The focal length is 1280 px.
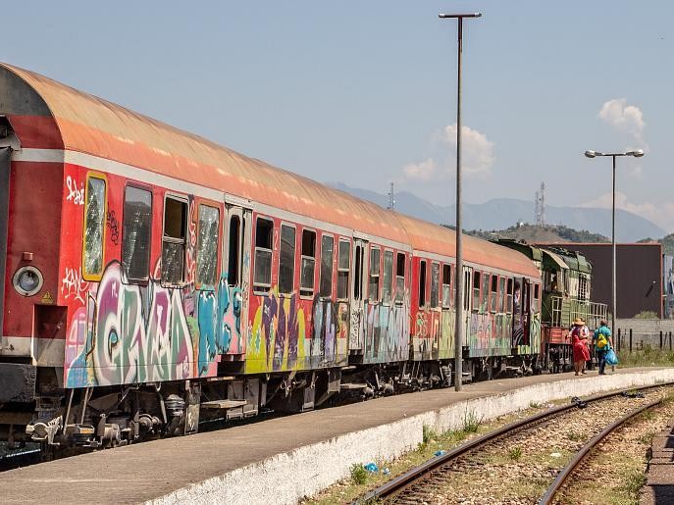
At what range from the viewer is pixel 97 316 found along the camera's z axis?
11758mm

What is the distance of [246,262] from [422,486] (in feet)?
12.5

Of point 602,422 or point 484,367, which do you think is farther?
point 484,367

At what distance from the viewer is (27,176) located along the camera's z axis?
11.2m

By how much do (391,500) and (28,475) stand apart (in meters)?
3.76

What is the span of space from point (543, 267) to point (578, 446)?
69.5 ft

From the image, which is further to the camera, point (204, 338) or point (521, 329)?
point (521, 329)

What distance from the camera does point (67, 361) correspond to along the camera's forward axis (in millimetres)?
11172

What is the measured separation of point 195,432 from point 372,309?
7417 millimetres

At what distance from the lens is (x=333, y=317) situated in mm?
20062

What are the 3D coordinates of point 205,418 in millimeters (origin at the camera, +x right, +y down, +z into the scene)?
(-1674, 2111, 16229)

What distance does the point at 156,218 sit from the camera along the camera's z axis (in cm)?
1310

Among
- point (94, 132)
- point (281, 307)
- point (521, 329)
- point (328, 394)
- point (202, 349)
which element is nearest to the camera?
point (94, 132)

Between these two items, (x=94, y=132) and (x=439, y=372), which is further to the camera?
(x=439, y=372)

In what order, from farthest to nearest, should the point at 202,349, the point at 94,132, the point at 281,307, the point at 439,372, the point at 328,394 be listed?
the point at 439,372 > the point at 328,394 > the point at 281,307 > the point at 202,349 > the point at 94,132

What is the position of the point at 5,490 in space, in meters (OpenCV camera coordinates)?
(-2.45, 1.76, 9.43)

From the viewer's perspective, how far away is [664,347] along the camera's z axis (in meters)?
60.5

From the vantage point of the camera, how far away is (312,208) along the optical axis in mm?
18843

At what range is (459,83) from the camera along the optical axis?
1031 inches

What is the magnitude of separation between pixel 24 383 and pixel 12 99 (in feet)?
8.33

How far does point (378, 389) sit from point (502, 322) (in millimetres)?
9949

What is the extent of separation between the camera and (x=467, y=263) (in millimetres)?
28995

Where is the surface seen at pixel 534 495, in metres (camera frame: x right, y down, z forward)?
(2.08, 2.57, 13.46)
